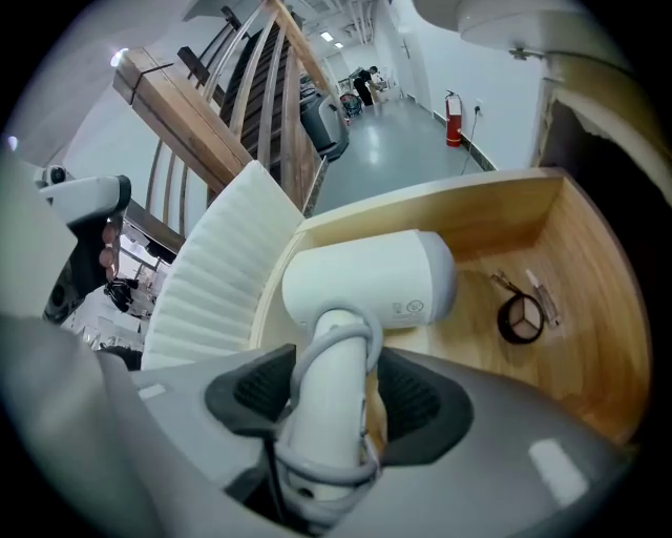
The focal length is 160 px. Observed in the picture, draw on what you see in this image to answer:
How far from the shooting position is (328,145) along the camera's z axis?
147.9cm

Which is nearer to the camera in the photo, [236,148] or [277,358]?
[277,358]

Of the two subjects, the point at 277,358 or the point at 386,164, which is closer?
the point at 277,358

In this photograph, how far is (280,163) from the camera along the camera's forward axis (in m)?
0.967

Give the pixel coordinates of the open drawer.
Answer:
(567, 263)

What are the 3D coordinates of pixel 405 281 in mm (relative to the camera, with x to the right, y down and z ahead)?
(38, 6, 85)

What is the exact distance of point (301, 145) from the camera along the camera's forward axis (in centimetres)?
114.1

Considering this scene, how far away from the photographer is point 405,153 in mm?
1260

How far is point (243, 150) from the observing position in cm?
50.1

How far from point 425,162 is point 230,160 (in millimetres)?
1416

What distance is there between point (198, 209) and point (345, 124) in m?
2.214

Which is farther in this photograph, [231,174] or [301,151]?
[301,151]

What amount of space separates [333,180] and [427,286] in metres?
1.628

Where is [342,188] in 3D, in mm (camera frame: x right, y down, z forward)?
(47, -729, 1320)

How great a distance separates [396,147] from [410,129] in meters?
0.552

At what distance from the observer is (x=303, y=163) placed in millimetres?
1176

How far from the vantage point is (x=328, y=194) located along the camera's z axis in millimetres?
1344

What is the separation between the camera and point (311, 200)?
1.259m

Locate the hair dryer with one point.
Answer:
(368, 278)
